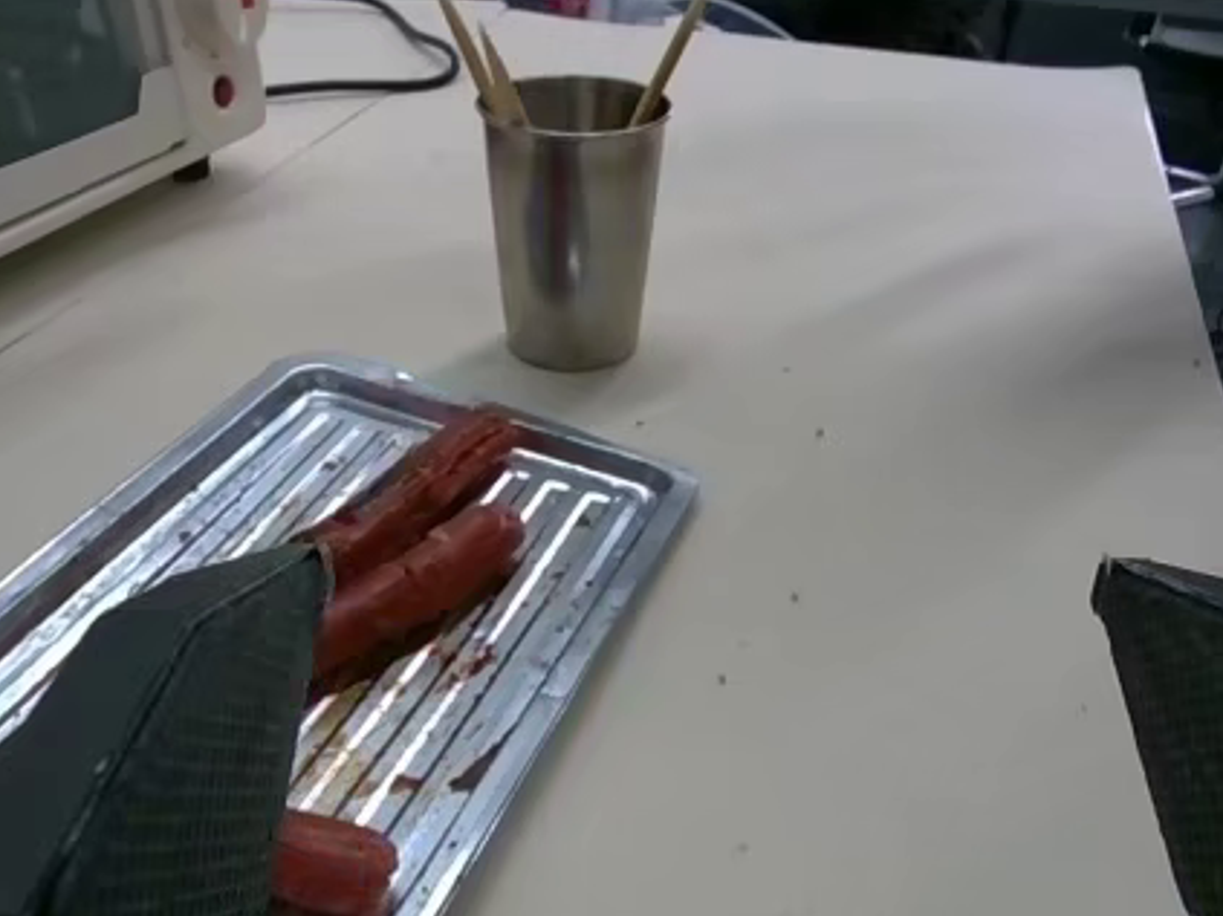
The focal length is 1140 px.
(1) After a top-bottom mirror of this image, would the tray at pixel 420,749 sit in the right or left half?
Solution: Left
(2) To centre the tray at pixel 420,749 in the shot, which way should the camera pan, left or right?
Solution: Left
